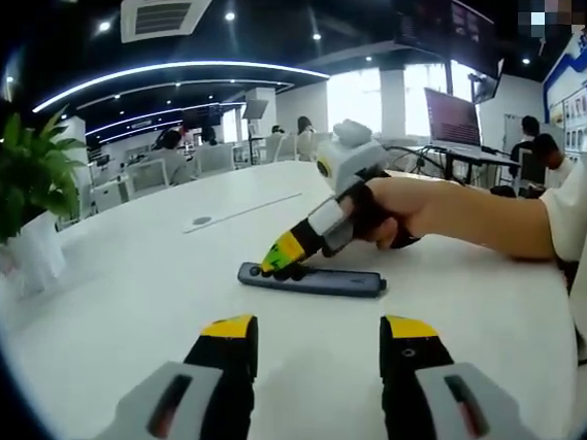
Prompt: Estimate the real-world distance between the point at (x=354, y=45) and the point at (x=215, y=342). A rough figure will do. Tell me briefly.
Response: Straight line: 5009 mm.

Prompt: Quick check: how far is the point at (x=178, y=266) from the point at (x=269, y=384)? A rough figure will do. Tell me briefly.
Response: About 212 mm, straight-line.

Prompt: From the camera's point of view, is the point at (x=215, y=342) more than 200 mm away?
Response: no

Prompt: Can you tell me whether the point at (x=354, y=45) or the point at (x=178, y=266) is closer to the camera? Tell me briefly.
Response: The point at (x=178, y=266), by the look of it.

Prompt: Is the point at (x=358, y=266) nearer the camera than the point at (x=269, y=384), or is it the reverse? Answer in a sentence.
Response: That would be the point at (x=269, y=384).

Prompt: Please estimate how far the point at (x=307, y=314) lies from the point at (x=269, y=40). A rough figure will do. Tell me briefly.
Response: Estimated: 4554 mm.

